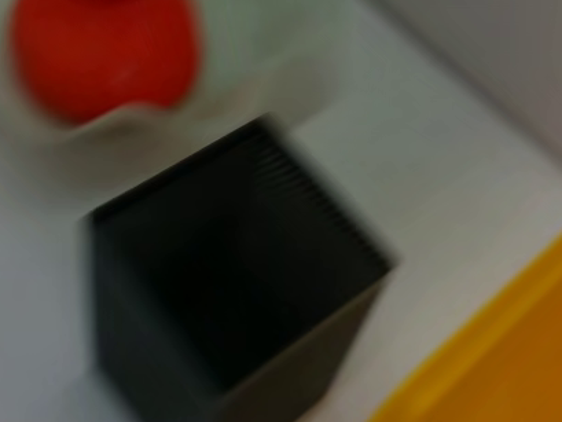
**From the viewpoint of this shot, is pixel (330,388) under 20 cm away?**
no

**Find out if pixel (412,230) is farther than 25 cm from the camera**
yes

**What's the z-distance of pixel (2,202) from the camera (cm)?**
I'd say 37.7 cm.

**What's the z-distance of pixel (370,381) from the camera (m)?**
It's 0.357 m away.

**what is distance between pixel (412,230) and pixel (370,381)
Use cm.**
Looks like 8.3 cm.

